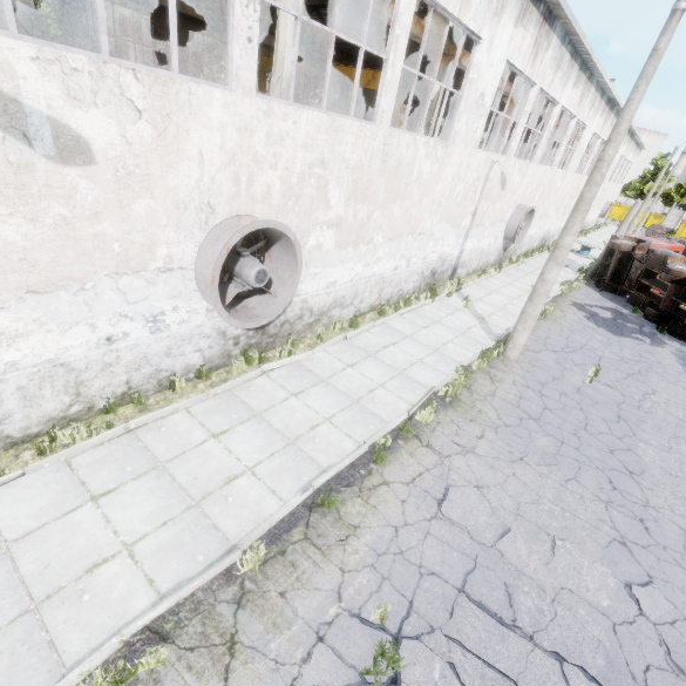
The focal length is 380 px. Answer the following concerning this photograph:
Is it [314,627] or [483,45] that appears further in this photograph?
[483,45]

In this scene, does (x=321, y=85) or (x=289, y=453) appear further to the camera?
(x=321, y=85)

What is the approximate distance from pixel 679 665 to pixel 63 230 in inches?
401

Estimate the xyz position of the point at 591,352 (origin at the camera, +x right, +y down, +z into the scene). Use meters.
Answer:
(9.09, 0.36, 13.54)

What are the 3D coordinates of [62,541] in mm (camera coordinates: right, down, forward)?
(-3677, 2612, 4925)

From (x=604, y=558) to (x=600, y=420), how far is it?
4.65 m

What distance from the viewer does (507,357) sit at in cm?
1183

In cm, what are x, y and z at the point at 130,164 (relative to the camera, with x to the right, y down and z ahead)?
(-303, -254, 551)

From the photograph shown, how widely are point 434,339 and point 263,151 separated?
7.52 meters

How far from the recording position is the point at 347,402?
8.48 meters

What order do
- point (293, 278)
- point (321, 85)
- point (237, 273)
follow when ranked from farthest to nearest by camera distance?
point (321, 85)
point (293, 278)
point (237, 273)

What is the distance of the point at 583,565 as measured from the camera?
19.3 feet

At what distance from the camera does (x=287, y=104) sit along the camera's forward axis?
7.17 metres

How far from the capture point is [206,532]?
5.35m

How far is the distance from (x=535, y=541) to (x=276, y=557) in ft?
14.2

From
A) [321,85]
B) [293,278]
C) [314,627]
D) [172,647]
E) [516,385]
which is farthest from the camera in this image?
[321,85]

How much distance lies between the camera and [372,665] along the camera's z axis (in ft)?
14.1

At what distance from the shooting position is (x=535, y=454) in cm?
811

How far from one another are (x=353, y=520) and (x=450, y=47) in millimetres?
16874

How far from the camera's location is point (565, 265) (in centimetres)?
2515

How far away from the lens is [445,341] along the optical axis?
1206 centimetres

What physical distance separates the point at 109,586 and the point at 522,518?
20.9 feet

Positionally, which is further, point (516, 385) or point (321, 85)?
point (321, 85)
